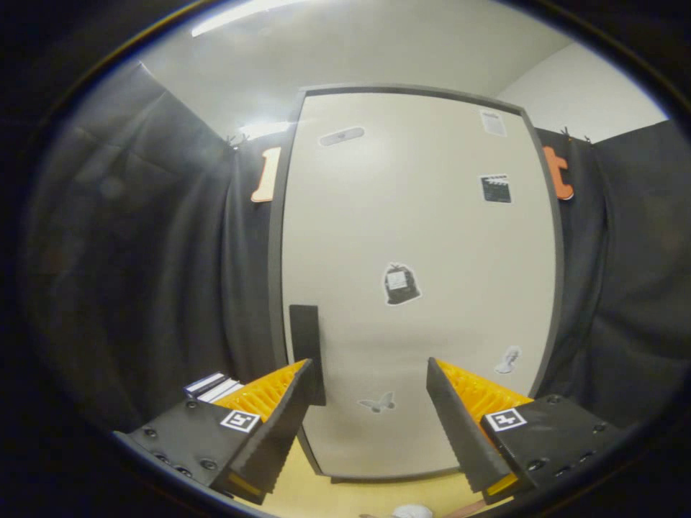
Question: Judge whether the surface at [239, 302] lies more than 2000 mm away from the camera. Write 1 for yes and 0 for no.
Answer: 0

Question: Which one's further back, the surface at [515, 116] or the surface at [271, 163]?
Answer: the surface at [271, 163]

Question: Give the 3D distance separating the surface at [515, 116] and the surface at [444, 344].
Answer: 391 mm

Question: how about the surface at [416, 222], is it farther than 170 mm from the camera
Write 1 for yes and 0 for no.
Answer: 1

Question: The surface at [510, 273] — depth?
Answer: 215 mm

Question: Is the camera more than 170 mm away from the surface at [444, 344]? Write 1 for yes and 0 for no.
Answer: 1

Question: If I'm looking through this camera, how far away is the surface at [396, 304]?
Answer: 223 mm

